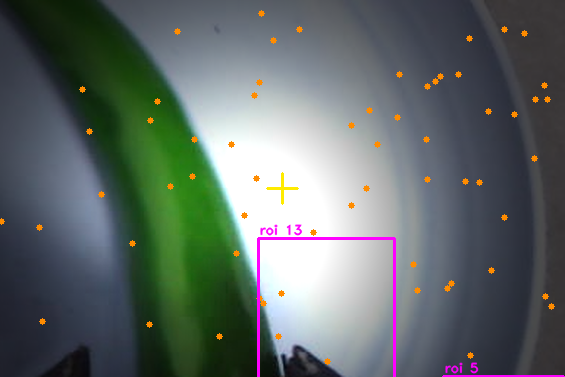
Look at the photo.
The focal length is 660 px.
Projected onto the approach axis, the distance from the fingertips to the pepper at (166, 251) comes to 64 mm.
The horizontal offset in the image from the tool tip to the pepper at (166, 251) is 7 mm left.
